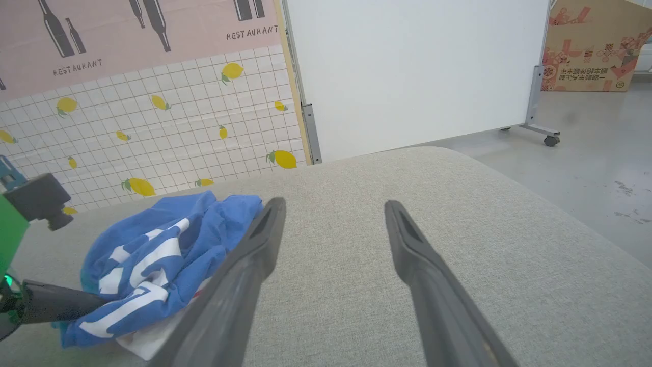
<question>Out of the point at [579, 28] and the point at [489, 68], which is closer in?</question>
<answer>the point at [489, 68]</answer>
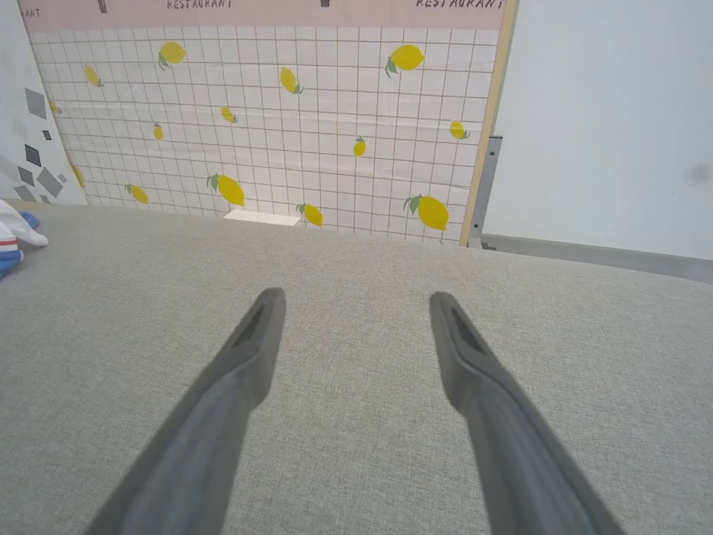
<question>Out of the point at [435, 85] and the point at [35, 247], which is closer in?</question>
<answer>the point at [35, 247]</answer>
